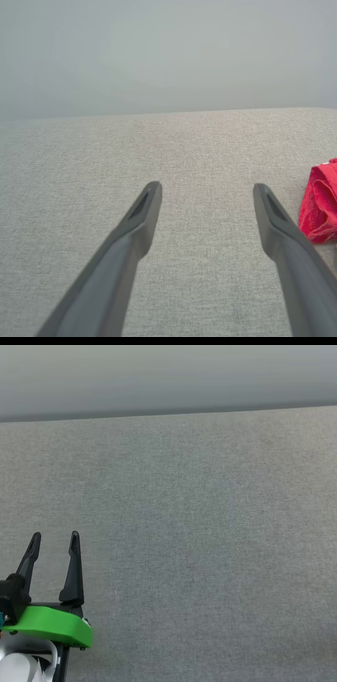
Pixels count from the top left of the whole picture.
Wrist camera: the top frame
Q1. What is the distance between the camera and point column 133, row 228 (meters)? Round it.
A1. The depth is 0.08 meters.

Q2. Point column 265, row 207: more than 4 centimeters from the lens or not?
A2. Yep

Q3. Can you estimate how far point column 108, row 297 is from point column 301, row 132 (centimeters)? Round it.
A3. About 35 centimeters, straight-line.

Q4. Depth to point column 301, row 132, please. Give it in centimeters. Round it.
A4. The depth is 32 centimeters.

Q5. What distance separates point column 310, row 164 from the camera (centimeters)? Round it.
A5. About 27 centimeters.

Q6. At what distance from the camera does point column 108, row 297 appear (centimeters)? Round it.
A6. I'd say 6 centimeters.

